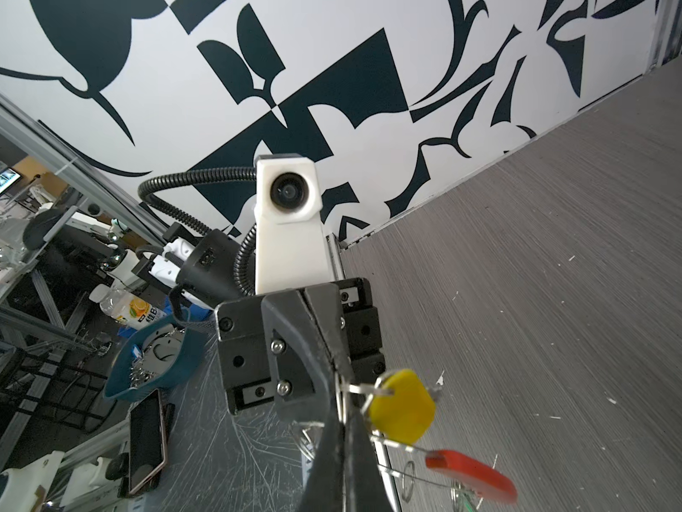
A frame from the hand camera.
Pixel [227, 62] — depth (cm)? Roughly is fine. Don't use digits. -> Forty-five centimetres
what depth is pixel [525, 16] at
Use cm. Roughly is fine. Don't use digits. -> Forty-nine centimetres
Please verify whether the lens is less than 27 centimetres from pixel [400, 407]. -> Yes
Is pixel [516, 299] at less than 70 centimetres from the camera? -> Yes
What is the distance between the camera and pixel [354, 424] (cm)? Roughly is fine. Don't use digits. -> Eight centimetres
How far away does pixel [243, 128] sit from the point where this was shot (cm)? Roughly is fine. Don't use digits. -> Fifty-two centimetres
Need depth of pixel [90, 76] from the camera. Use cm. Roughly is fine. Don't use digits. -> Forty-three centimetres
